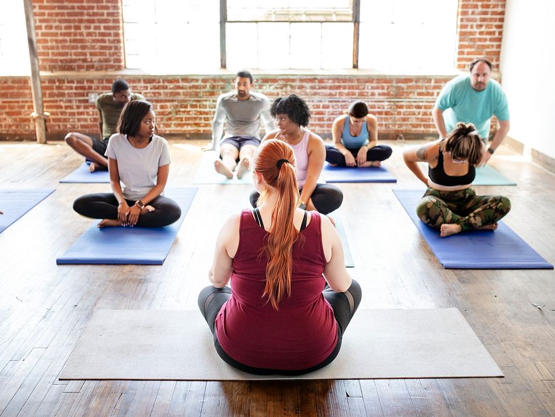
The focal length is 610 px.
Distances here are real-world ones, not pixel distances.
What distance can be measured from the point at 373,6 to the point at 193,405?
6.14 metres

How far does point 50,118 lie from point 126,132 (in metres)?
3.77

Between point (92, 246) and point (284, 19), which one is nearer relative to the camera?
point (92, 246)

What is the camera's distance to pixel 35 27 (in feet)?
23.0

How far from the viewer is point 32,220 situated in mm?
4428

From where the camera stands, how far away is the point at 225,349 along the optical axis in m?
2.40

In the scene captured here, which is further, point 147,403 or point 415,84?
point 415,84

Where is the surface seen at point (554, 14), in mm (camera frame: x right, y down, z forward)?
(2620, -1836, 5828)

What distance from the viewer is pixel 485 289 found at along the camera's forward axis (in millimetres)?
3273

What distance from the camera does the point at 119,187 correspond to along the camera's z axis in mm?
4105

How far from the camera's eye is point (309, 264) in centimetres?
222

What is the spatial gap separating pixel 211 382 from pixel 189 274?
112 centimetres

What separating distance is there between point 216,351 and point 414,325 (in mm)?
949

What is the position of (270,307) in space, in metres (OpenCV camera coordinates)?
(-0.03, 0.37, 2.25)

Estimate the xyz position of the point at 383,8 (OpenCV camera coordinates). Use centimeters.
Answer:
(127, -240, 736)

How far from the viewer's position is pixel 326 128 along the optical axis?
7.43 m

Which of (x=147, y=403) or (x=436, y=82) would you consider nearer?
(x=147, y=403)

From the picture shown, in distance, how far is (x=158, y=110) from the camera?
7336 millimetres

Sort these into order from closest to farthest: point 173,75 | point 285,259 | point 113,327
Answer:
point 285,259 → point 113,327 → point 173,75

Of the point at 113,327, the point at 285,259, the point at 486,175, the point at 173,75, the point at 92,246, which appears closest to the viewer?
the point at 285,259

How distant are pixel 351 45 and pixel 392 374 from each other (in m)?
5.65

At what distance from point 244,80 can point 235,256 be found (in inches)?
148

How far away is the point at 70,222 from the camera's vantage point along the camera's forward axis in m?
4.36
